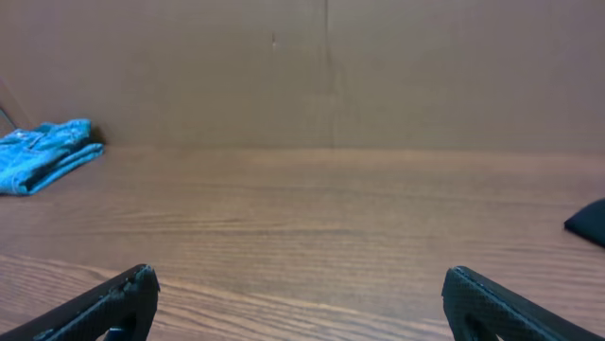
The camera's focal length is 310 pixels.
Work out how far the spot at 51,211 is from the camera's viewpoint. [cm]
approximately 52.5 centimetres
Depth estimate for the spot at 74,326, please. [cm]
approximately 6.1 centimetres
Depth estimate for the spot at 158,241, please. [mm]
approximately 426 millimetres
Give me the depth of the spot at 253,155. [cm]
approximately 64.7 centimetres
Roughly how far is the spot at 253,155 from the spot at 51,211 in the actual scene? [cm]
approximately 36.9 centimetres
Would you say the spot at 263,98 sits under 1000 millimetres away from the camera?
yes
